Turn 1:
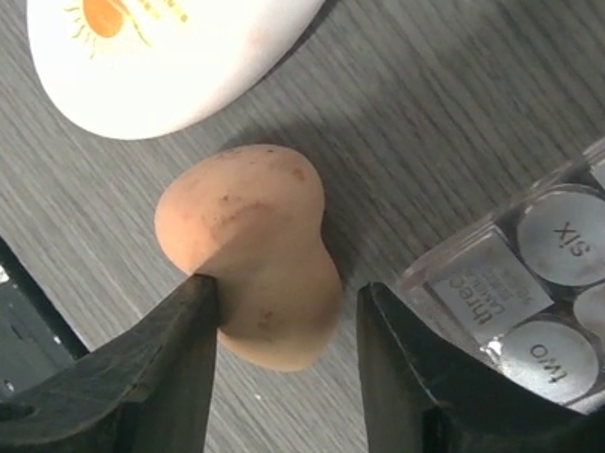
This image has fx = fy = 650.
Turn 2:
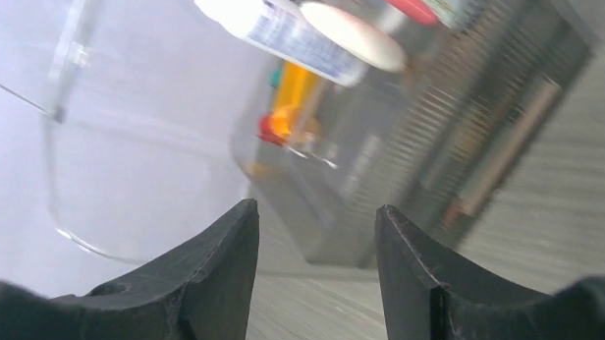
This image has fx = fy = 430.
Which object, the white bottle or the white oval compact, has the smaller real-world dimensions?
white oval compact
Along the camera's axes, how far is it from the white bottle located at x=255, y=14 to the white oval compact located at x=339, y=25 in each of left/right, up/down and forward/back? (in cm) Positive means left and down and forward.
[-6.1, 1.6, -2.4]
